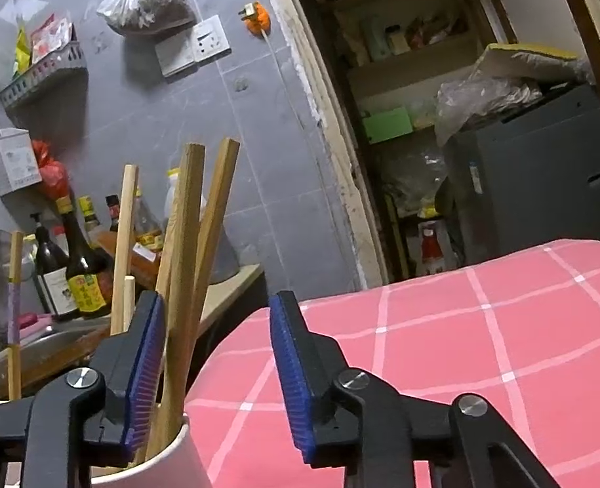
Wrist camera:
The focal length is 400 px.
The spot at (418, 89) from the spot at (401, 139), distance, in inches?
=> 11.1 inches.
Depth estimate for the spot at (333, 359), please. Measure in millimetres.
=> 96 millimetres.
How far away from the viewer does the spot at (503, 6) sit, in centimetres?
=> 145.1 centimetres.
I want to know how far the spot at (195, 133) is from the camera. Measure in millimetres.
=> 837 millimetres.
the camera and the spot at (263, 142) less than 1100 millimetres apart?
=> Yep.
